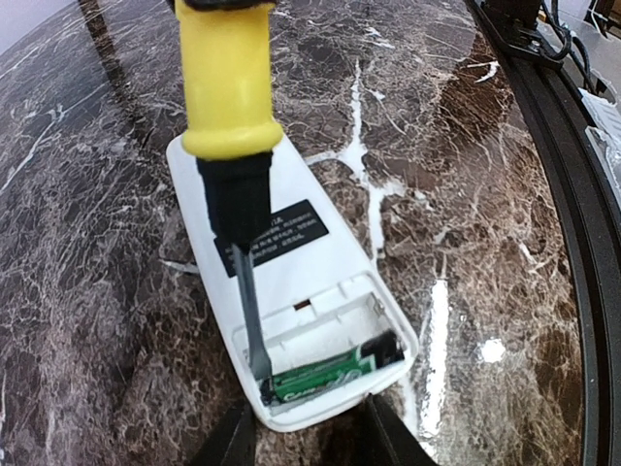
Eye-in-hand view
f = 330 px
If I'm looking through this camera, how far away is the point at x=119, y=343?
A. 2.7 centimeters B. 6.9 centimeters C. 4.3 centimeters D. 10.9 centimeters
D. 10.9 centimeters
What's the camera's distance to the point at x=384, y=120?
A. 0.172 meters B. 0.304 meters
A. 0.172 meters
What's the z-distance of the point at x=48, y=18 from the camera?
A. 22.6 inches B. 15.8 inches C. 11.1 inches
B. 15.8 inches
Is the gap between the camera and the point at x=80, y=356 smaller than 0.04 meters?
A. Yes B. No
B. No
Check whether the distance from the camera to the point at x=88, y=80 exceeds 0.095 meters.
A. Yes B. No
A. Yes
